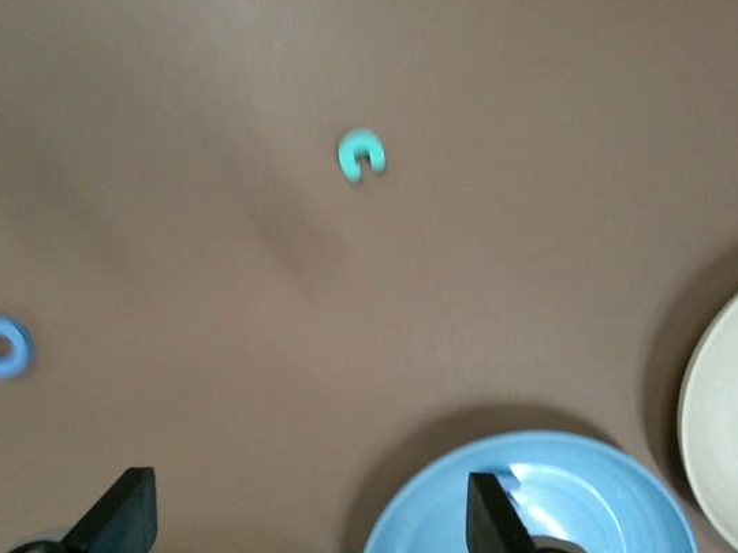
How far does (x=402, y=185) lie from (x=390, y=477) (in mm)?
174

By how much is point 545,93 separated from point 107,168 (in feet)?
0.818

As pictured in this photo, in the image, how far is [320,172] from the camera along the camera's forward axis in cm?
29.9

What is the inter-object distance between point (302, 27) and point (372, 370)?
0.643 feet

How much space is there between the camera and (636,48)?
304mm

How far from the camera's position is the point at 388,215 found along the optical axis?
0.995ft

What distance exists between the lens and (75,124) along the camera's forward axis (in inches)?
11.39

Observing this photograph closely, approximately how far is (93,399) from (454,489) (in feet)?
0.721

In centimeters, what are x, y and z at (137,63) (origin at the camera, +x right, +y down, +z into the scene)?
(-12.8, -11.7, 28.9)

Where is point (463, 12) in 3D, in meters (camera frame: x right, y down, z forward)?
(0.052, -0.144, 0.297)

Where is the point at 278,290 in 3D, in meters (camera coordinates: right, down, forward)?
(-0.053, 0.008, 0.303)

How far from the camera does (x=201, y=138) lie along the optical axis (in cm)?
29.4

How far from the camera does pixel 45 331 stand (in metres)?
0.298

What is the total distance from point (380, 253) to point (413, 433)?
0.110 m

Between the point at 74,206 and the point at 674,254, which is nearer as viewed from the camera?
the point at 74,206

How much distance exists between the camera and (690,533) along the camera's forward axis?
30.0cm

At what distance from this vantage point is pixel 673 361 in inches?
12.65

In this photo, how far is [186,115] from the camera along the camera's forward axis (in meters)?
0.292

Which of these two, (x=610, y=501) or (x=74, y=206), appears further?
(x=610, y=501)

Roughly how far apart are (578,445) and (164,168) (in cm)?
28.0
